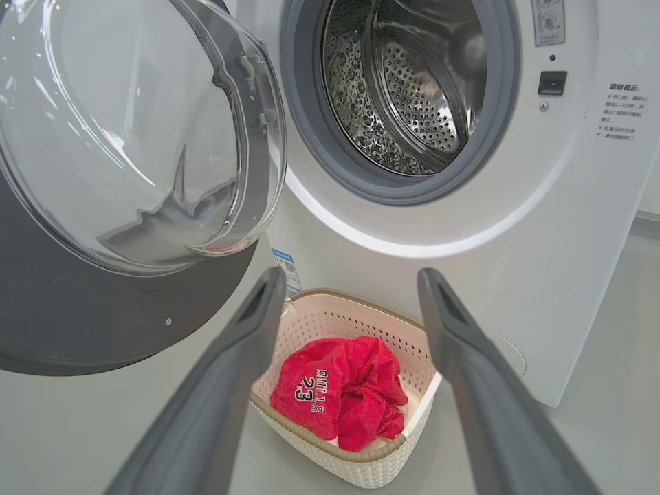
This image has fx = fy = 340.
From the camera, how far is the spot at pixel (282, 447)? Roughly 50.0 cm from the viewpoint.
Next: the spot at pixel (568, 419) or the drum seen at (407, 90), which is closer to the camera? The spot at pixel (568, 419) is nearer the lens.
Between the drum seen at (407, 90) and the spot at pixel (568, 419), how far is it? That's roughly 67.7 cm.
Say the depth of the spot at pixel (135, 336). 33.1 cm.
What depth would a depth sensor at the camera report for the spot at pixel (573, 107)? Approximately 30.4 cm.
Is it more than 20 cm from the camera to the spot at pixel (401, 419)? Yes.
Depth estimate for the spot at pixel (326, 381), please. 45.8 cm, roughly.
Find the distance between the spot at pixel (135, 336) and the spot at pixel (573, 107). Somewhere around 46.8 cm.
